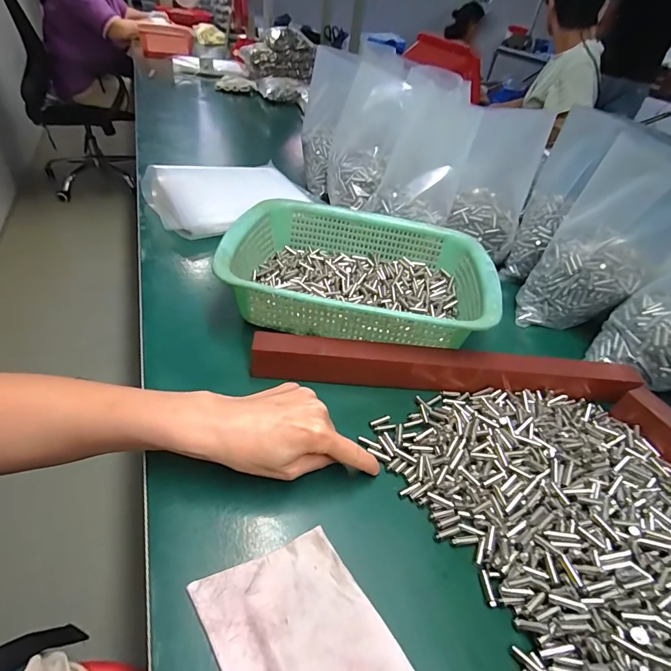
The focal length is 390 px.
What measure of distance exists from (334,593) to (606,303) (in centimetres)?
44.4

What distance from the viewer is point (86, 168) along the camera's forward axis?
7.374 feet

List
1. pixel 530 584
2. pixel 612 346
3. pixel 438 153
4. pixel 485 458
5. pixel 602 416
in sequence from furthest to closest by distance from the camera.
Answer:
pixel 438 153 > pixel 612 346 > pixel 602 416 > pixel 485 458 > pixel 530 584

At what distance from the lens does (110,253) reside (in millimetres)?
1629

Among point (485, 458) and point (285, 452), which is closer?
point (285, 452)

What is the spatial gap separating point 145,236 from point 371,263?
317 millimetres

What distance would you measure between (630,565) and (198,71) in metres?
1.649

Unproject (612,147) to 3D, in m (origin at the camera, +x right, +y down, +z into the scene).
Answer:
(0.313, -0.212, 0.442)

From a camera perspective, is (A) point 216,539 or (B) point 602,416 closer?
(A) point 216,539

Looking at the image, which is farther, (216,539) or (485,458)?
(485,458)

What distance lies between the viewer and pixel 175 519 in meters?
0.271

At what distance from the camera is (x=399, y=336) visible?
39.4cm

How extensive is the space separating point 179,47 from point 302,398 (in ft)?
5.824

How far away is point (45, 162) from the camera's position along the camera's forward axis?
214.8 centimetres

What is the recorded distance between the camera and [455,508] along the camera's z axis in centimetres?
30.4

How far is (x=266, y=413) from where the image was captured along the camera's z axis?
280 millimetres

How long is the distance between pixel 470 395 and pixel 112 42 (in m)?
2.259

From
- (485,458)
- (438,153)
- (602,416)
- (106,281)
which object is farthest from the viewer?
(106,281)

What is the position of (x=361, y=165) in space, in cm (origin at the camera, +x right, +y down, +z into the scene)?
(4.3, -27.6, 63.5)

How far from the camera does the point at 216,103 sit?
1.205 m

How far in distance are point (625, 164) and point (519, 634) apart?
0.464 metres

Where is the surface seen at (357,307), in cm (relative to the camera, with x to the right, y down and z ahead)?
(2.0, -2.6, 36.6)

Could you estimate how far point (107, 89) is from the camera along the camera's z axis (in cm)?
183.0
